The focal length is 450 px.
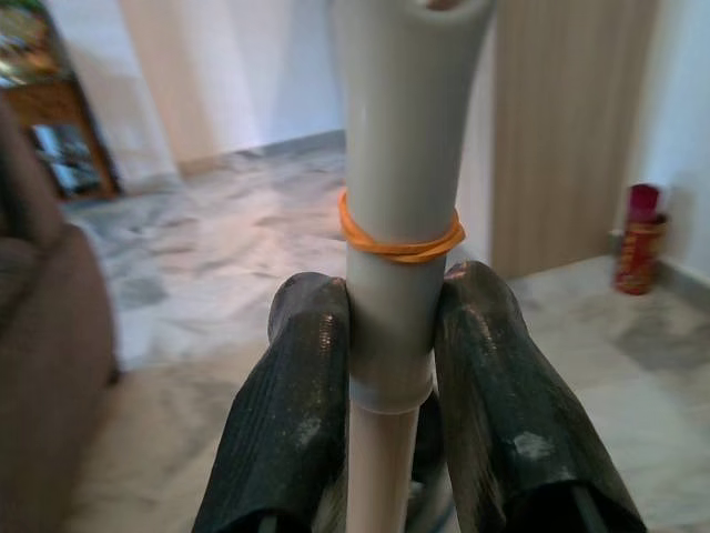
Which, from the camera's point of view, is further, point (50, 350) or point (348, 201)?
point (50, 350)

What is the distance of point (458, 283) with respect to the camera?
8.9 centimetres

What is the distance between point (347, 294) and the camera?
90 mm

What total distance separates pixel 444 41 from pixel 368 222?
0.030 meters

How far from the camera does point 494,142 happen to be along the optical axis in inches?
45.10

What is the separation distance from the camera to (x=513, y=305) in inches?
3.29

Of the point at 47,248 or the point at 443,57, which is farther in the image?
the point at 47,248

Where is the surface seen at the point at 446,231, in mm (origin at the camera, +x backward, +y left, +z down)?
(-80, -15, -6)

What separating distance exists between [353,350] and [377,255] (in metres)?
0.026

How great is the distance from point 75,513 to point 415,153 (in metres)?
1.130

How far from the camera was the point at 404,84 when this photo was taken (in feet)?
0.211

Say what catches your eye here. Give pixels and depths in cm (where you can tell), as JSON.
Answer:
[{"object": "pale grey plastic handle", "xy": [397, 167], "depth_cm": 7.0}, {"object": "orange rubber band", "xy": [411, 253]}]

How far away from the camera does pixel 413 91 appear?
65 mm

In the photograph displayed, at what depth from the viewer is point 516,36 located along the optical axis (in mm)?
1010

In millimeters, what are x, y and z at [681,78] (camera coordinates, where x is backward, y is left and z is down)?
(-1065, -759, -440)

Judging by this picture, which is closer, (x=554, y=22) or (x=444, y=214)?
(x=444, y=214)

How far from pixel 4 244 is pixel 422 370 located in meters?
1.015

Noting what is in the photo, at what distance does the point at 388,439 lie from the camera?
0.364ft
